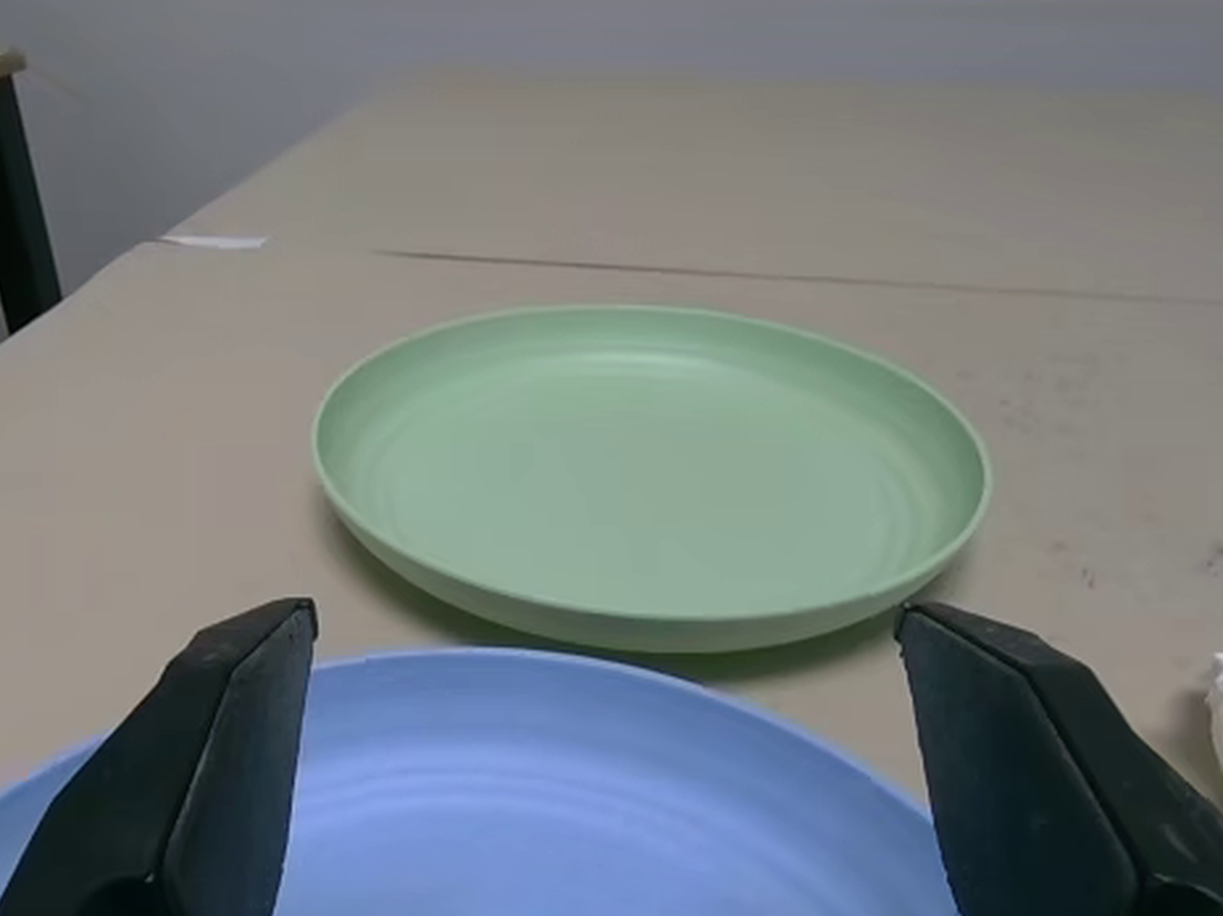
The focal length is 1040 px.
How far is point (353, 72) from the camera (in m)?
1.31
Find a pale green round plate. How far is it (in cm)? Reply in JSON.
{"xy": [595, 477], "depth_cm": 31.5}
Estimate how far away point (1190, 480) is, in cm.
33.1
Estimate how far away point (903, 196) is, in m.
0.63
